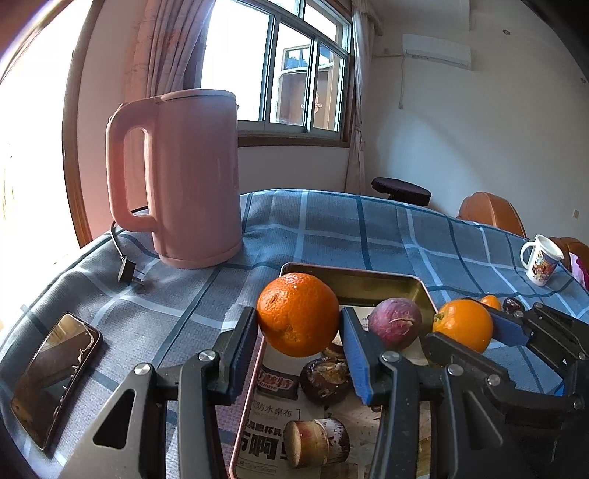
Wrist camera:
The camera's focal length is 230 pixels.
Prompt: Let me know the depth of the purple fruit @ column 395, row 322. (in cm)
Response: About 16.5 centimeters

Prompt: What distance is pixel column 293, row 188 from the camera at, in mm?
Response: About 1695 millimeters

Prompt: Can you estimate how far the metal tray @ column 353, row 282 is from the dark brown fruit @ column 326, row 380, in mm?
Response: About 116 millimeters

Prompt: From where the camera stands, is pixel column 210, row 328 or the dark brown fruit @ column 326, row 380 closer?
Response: The dark brown fruit @ column 326, row 380

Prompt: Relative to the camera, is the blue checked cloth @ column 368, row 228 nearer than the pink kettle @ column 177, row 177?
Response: No

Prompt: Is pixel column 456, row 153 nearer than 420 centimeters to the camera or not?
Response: Yes

